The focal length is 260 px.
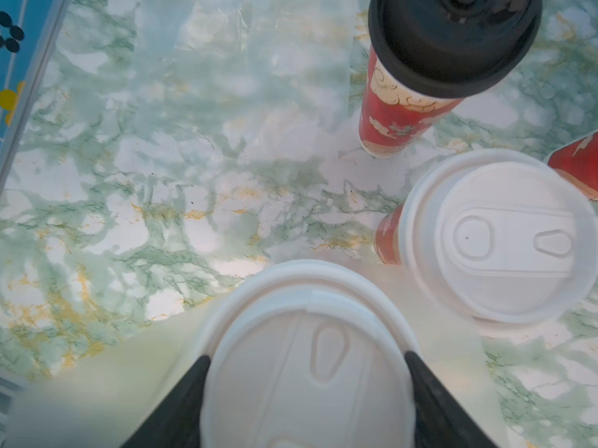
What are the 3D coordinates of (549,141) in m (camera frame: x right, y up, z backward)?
(0.283, 0.088, -0.300)

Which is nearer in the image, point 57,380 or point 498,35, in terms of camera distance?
point 498,35

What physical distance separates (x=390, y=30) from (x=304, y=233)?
200 mm

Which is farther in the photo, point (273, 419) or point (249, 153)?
point (249, 153)

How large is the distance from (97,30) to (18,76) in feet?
0.400

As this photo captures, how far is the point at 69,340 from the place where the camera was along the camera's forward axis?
1.030ft

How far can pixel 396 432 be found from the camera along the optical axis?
0.080 m

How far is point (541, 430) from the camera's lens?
0.280 metres

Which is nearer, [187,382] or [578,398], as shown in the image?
[187,382]

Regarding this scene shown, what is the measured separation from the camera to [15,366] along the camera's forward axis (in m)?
0.315

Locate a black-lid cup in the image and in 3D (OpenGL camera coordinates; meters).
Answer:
(451, 38), at (0.078, 0.089, -0.135)

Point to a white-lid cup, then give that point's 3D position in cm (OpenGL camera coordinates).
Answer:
(311, 397), at (0.4, -4.9, -8.1)

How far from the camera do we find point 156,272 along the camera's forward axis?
31.4cm

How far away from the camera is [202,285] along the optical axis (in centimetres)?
31.0

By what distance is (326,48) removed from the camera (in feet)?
1.054

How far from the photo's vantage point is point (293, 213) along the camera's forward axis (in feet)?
1.016

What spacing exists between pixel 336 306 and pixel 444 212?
81 millimetres

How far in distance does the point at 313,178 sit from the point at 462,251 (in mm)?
203

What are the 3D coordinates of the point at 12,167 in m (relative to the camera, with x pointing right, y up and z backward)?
(-0.370, 0.068, -0.335)
